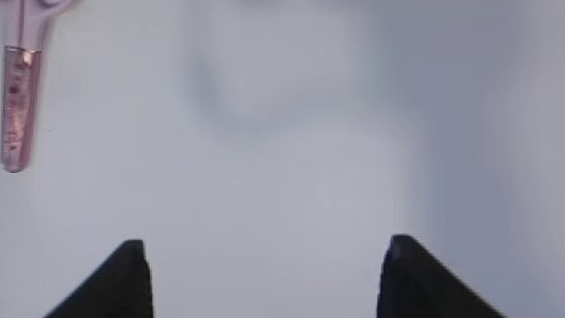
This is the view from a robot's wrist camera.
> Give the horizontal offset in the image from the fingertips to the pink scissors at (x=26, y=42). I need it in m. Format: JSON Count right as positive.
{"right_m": -0.118}
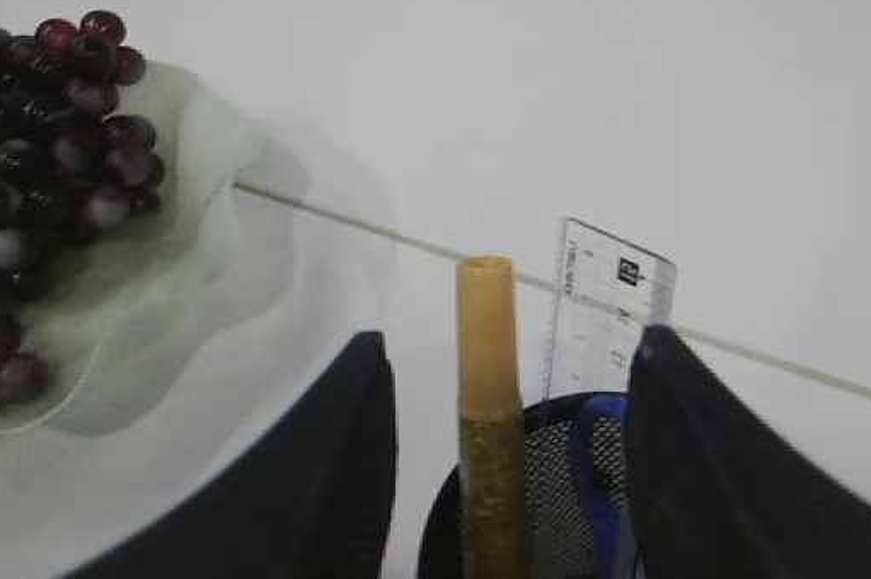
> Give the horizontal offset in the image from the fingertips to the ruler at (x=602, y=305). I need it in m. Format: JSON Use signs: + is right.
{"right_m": 0.023}
